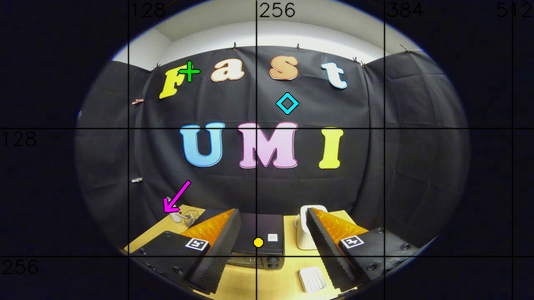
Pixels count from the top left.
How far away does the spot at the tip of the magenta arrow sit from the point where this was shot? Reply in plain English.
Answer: The distance between the lens and the spot at the tip of the magenta arrow is 79.1 cm.
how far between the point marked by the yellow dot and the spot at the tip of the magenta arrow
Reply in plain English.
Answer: The vector from the point marked by the yellow dot to the spot at the tip of the magenta arrow has a length of 99.3 cm.
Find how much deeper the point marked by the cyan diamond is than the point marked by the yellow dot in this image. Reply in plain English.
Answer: The depth offset of the point marked by the cyan diamond relative to the point marked by the yellow dot is 51.5 cm.
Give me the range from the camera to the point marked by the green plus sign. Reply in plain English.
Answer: The distance from the camera to the point marked by the green plus sign is 73.0 cm.
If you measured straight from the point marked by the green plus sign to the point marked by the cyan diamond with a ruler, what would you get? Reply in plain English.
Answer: As the crow flies, the point marked by the green plus sign to the point marked by the cyan diamond is 86.0 cm.
